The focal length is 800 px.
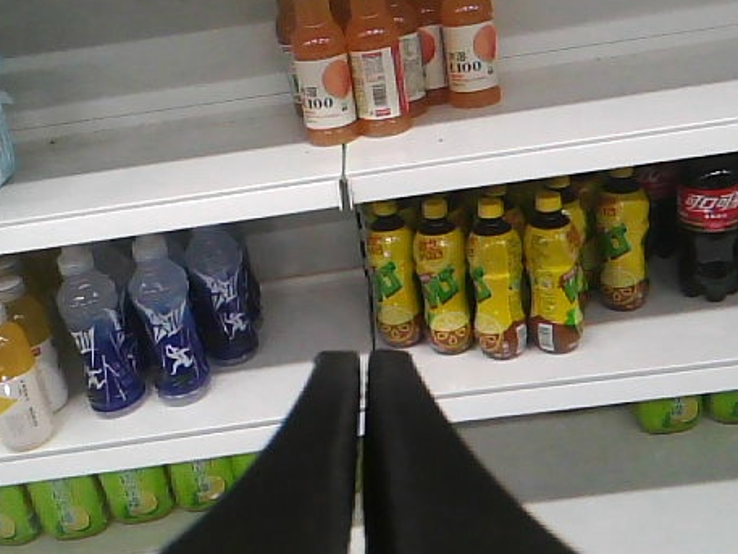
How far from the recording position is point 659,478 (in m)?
1.150

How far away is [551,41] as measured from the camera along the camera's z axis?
3.655 feet

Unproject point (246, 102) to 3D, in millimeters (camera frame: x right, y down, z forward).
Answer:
(-178, -251, 1136)

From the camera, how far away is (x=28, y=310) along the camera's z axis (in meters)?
0.995

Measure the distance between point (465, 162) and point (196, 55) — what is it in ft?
1.595

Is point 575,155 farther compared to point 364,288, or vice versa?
point 364,288

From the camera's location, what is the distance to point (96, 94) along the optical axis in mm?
1133

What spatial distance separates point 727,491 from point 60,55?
109.6 centimetres

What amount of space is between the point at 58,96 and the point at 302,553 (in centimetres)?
118.6

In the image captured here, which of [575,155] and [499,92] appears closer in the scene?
[575,155]

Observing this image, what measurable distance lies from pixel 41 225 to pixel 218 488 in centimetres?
53.1

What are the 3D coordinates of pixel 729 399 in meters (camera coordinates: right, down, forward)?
(0.522, 0.177, 1.192)

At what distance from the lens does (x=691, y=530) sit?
3.501 feet

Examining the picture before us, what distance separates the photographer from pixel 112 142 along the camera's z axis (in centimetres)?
107.5

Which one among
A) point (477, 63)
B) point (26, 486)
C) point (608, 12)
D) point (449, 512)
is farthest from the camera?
point (26, 486)

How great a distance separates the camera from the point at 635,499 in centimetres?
112.5

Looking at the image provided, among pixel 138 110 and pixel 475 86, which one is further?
pixel 138 110

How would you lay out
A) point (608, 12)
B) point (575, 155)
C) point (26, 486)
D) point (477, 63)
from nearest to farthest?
point (575, 155)
point (477, 63)
point (608, 12)
point (26, 486)

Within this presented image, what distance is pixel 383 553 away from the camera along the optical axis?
8.6 cm

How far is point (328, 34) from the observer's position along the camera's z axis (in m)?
0.885

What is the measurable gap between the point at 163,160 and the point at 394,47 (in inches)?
12.38

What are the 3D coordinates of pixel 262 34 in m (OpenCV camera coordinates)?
(-0.151, -0.341, 1.102)

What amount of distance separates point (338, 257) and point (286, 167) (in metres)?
0.394
